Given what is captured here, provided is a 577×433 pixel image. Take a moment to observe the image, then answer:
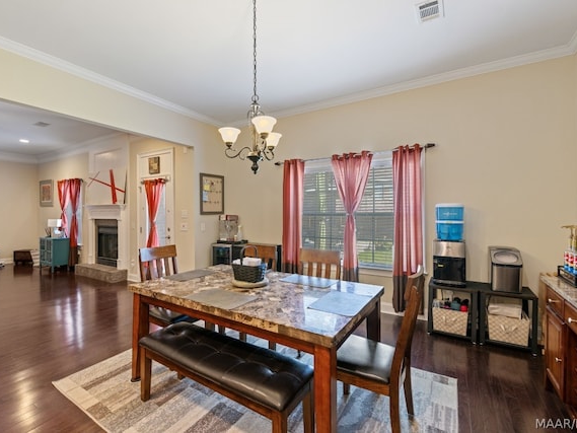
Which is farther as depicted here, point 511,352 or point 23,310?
point 23,310

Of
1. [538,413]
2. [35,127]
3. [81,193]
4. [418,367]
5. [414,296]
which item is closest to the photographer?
[414,296]

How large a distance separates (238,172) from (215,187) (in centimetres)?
47

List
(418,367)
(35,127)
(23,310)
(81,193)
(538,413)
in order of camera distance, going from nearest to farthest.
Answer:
(538,413), (418,367), (23,310), (35,127), (81,193)

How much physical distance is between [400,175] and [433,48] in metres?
1.33

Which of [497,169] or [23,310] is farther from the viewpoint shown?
[23,310]

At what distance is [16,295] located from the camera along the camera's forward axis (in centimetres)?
437

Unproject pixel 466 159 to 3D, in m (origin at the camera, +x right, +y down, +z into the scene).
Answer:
(1.99, -0.64, 3.20)

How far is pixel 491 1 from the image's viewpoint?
2137 mm

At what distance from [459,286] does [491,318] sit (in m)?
0.39

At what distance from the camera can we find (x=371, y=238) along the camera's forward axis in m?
3.81

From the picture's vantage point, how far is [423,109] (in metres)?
3.41

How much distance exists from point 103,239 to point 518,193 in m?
7.29

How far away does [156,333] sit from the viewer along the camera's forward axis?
77.9 inches

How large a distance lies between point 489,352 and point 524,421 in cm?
98

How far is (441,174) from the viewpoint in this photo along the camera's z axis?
3.33 metres

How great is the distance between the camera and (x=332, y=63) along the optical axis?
117 inches

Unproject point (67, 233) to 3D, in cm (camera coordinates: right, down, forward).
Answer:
(-552, 43, 674)

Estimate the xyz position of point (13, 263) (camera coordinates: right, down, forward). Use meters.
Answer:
(-7.43, 1.26, 7.25)

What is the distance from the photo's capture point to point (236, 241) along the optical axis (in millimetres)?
4608

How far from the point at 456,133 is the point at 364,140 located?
104cm

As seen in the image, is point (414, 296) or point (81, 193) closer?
point (414, 296)

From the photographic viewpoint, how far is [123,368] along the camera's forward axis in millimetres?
2344
